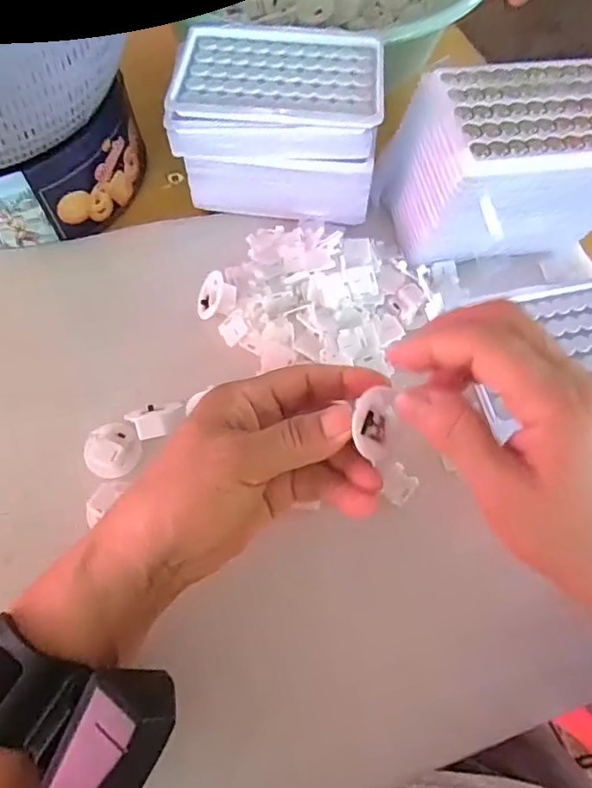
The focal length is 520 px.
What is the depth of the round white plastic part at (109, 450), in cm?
30.5
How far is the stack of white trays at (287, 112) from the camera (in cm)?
36.8
